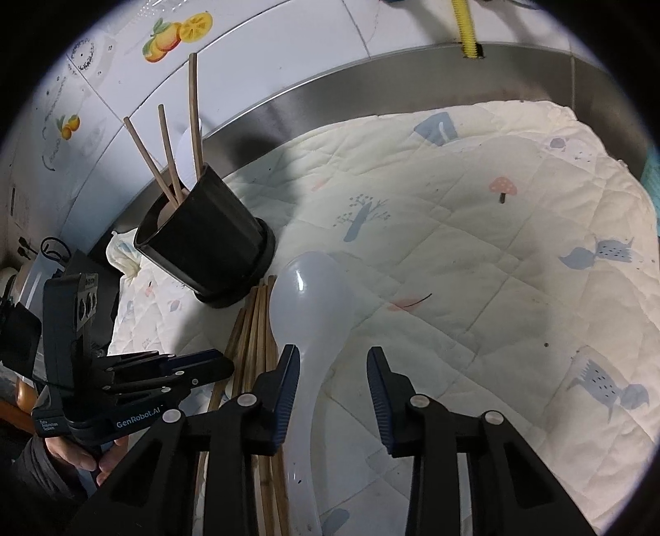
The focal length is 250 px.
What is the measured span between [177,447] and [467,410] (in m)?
0.144

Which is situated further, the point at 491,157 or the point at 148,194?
the point at 148,194

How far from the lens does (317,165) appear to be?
0.908 ft

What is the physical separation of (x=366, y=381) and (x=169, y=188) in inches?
10.49

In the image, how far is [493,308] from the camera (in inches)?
5.58

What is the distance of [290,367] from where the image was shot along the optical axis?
0.104 m

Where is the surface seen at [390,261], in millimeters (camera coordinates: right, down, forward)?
(46, -18, 193)

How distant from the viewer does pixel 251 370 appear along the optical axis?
0.619ft

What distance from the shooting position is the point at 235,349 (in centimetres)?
20.9

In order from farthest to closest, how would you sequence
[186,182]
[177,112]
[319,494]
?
[177,112] → [186,182] → [319,494]

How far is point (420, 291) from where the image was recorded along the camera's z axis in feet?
0.559

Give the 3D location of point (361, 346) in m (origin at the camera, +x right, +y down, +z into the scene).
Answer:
(0.021, 0.042, 0.170)

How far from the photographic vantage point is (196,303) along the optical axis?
0.269m

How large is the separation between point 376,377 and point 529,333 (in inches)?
4.34

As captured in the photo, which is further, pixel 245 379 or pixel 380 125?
pixel 380 125

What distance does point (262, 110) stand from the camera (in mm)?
234

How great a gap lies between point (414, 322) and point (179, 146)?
0.260 metres

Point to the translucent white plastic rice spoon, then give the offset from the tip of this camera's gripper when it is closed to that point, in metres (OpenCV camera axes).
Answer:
[309, 313], offset (-0.016, -0.016, 0.048)
